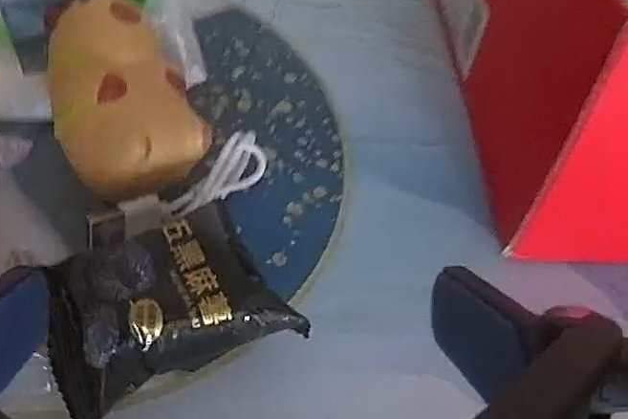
> If the robot picked up the black packet and carried it to the blue round inlay, would that object end up farther from the camera or closer to it than where it started?
Farther.
> what move in the camera's directions, left/right, up/down and forward/back, gets the white tissue pack at column 10, row 31 to where the yellow plush toy at column 123, row 107 is?
Right: 5.5 centimetres, down: 3.1 centimetres, back: 4.6 centimetres.
> Taking the black packet as the fixed target, in which direction, right or left, must the blue round inlay travel within the frame?
Left.
> Please state whether the blue round inlay is down or up from the white tissue pack in the image frame.
Down.
> Check this for me: is the yellow plush toy narrower than 11 centimetres?
Yep.
> In image coordinates, must the black packet move up or down to reach the yellow plush toy?
Up.
